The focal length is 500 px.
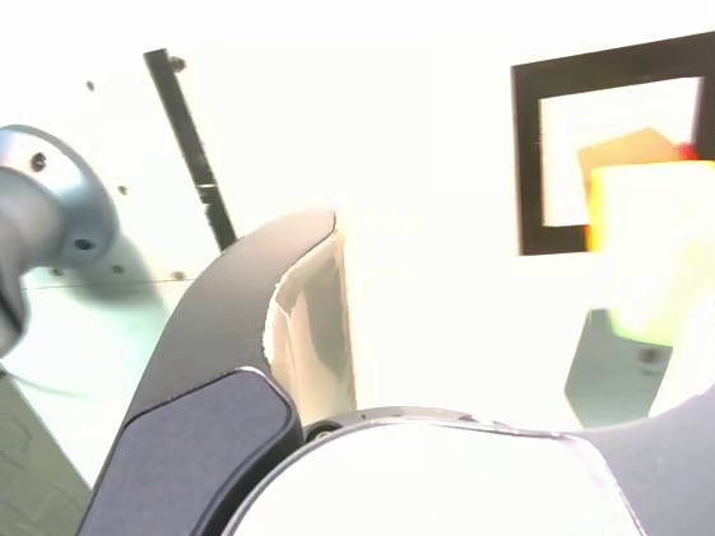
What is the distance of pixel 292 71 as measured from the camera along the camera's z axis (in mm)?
259

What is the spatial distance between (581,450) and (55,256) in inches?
14.32

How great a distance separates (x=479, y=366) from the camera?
0.341 m

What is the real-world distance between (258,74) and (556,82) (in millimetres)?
151

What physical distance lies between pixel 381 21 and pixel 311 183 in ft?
0.319

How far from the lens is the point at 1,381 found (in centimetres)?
192.9

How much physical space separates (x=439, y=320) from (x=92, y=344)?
0.297 m

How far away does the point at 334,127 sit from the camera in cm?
27.1

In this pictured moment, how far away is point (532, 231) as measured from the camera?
280mm

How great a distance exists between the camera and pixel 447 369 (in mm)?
348

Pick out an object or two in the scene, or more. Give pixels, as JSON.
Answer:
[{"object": "washed-out pale block", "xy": [651, 245]}]

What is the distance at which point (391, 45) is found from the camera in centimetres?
24.2

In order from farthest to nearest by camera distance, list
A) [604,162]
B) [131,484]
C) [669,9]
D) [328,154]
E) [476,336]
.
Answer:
[476,336]
[328,154]
[604,162]
[669,9]
[131,484]

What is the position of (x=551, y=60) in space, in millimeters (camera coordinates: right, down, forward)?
(90, -97, 231)

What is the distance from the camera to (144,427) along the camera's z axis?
0.227ft

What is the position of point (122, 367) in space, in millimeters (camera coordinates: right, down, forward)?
(-205, 87, 428)

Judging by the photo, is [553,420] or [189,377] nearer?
[189,377]

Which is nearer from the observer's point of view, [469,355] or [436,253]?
[436,253]
